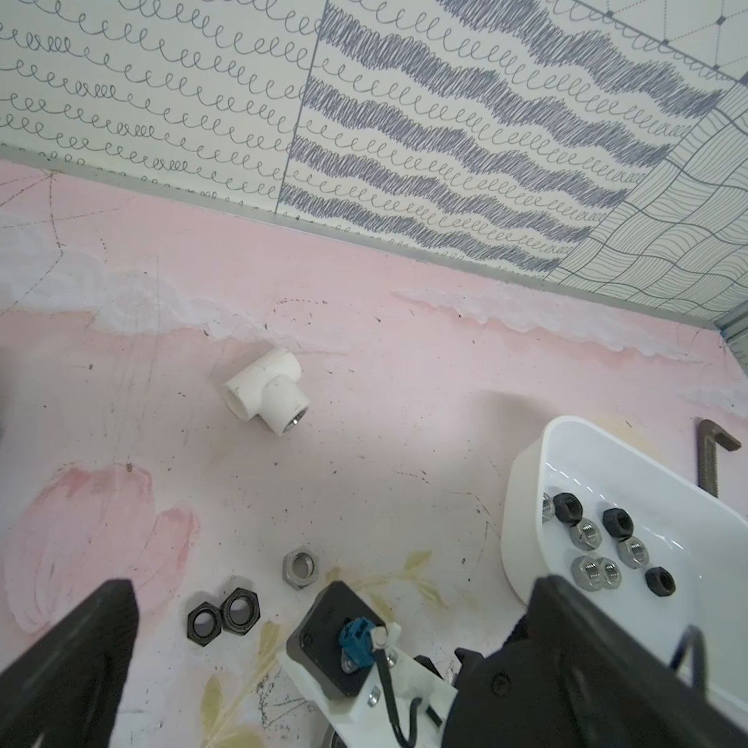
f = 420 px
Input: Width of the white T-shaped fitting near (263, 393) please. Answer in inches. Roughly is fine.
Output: 2 in
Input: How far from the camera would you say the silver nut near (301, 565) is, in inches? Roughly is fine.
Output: 12 in
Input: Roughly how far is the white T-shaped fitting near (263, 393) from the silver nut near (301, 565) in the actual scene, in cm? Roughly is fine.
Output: 12 cm
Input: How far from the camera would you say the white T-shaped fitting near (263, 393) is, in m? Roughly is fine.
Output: 0.33 m
